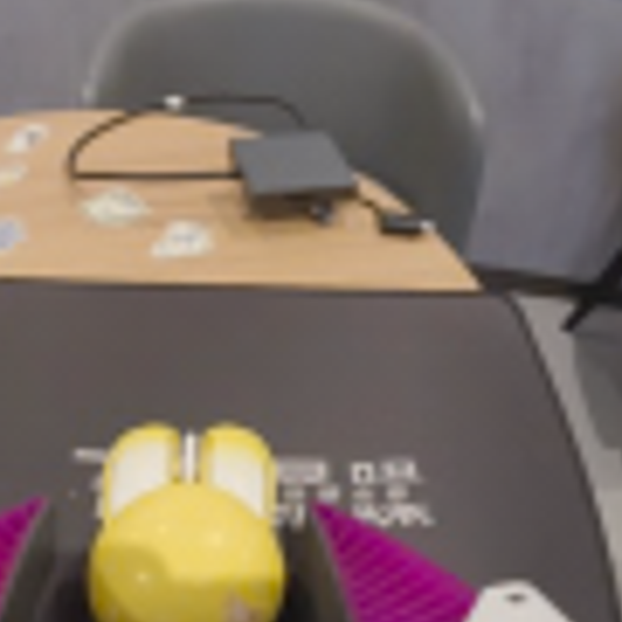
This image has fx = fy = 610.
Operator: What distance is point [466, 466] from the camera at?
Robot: I'd say 24.4 centimeters.
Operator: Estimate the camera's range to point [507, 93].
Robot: About 130.2 centimeters.
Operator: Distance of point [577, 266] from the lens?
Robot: Approximately 160.4 centimeters.
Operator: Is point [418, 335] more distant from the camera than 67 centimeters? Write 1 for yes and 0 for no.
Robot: 0
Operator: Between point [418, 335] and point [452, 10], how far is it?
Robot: About 113.2 centimeters, straight-line.
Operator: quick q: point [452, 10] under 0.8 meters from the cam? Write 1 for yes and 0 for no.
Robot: 0
